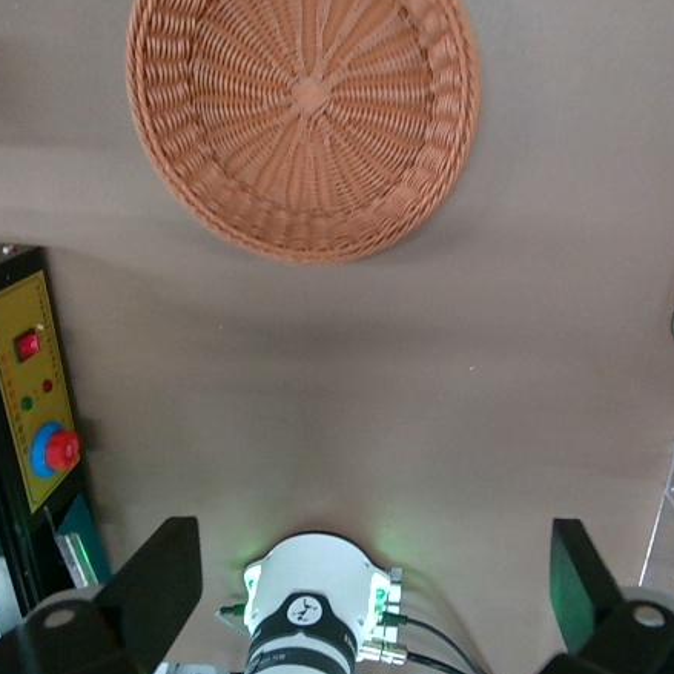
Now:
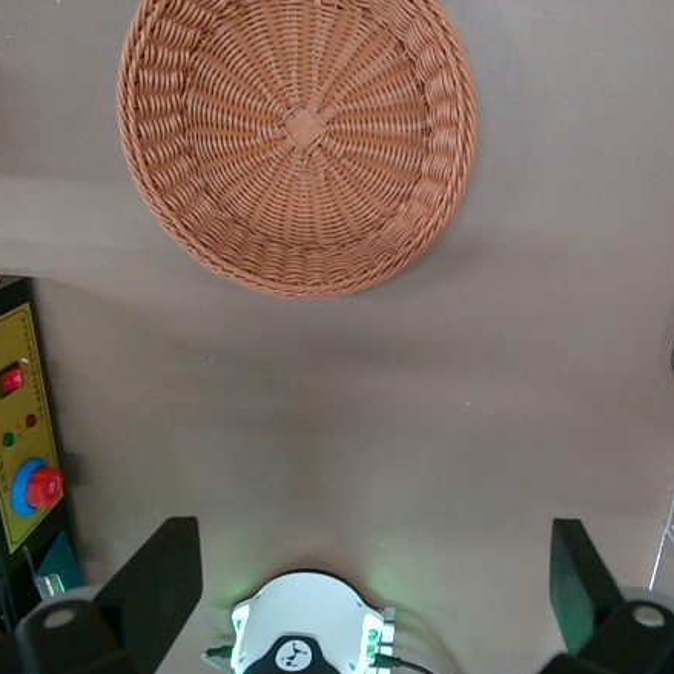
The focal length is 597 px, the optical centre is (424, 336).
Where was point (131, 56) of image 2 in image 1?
[138, 23]
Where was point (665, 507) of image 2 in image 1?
[664, 469]
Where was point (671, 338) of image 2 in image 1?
[672, 303]
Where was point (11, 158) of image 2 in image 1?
[22, 128]
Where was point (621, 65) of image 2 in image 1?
[622, 29]
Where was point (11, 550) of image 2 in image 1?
[32, 510]
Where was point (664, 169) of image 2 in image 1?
[664, 134]
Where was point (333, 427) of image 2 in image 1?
[341, 392]
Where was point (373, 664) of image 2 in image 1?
[381, 622]
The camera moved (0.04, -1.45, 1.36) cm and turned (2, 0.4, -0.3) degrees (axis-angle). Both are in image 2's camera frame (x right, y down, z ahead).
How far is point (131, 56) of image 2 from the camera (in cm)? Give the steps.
In image 1: (138, 23)
Lens distortion: small
With the camera's turn undone = (138, 23) rotated by (-2, -0.4, 0.3) degrees = (139, 47)
Shift in y = 47 - 56 = -9 px, too small to triangulate
Estimated depth ≈ 46.6 cm
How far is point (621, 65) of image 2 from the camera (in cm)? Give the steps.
In image 1: (622, 29)
Lens distortion: small
With the camera's turn undone = (622, 29) rotated by (-2, -0.4, 0.3) degrees = (616, 57)
Shift in y = 57 - 65 = -8 px, too small to triangulate
Estimated depth ≈ 52.3 cm
